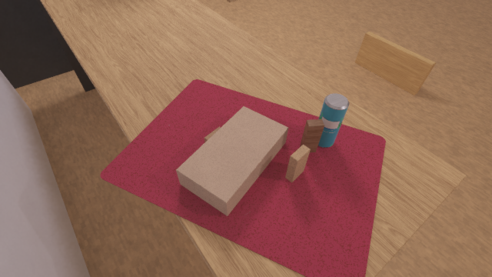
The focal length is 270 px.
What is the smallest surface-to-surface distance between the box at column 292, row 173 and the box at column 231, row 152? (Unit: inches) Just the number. 2
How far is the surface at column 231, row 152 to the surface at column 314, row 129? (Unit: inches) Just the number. 7
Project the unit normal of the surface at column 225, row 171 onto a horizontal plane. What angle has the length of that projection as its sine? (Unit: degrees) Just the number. 0
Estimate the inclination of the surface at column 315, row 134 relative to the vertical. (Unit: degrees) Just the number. 0
